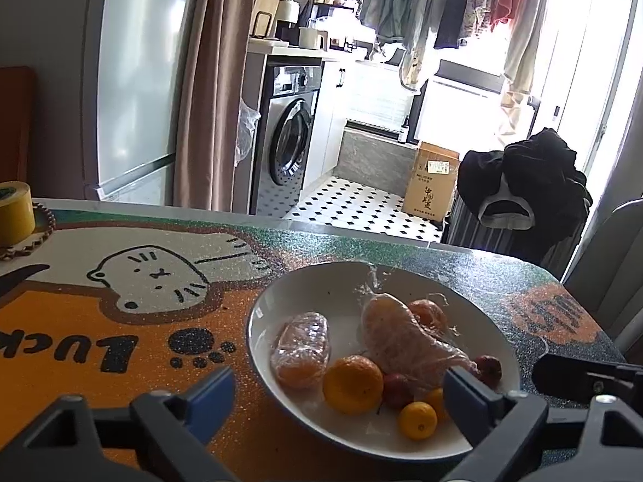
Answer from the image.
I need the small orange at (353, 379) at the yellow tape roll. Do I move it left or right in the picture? Left
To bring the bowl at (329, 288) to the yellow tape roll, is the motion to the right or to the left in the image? Left
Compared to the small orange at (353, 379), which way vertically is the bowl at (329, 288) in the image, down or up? Up
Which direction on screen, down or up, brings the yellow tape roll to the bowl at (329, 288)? Down
